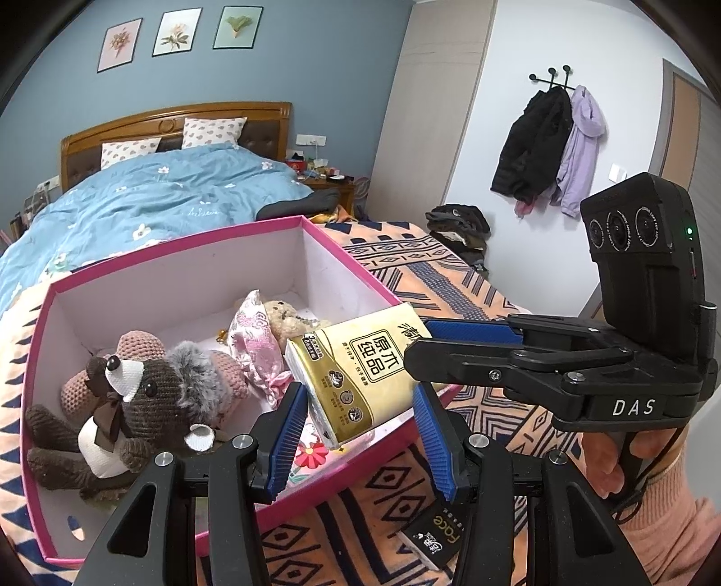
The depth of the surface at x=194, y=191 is 882 millimetres.
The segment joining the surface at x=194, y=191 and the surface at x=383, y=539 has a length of 1204 millimetres.
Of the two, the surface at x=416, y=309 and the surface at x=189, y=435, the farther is the surface at x=416, y=309.
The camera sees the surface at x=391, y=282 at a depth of 421 millimetres.
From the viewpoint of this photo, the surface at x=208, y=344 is 260 millimetres away.
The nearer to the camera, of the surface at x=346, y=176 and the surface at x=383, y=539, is the surface at x=383, y=539.
